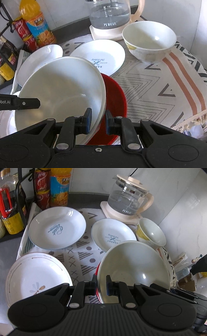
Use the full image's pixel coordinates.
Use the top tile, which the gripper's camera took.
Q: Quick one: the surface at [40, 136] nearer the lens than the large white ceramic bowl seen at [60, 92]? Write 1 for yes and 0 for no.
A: 1
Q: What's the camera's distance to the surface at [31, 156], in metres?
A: 0.042 metres
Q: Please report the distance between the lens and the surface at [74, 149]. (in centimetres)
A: 5.4 centimetres
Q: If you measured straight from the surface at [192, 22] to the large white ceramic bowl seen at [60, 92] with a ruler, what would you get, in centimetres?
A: 94.4 centimetres
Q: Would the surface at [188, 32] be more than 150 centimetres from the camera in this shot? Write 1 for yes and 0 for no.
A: 0
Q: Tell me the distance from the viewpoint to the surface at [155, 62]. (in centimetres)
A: 30.8 centimetres
